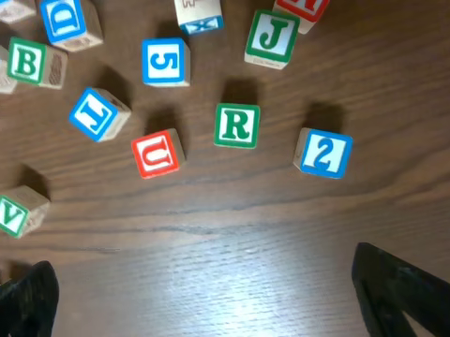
From the image, the width of the green picture cube at pixel 237,116 is estimated at 1 inch.
The camera is separated from the cropped cube at pixel 166,52 by 8 inches.
From the lens, the green picture cube at pixel 237,116 is about 8 inches away.
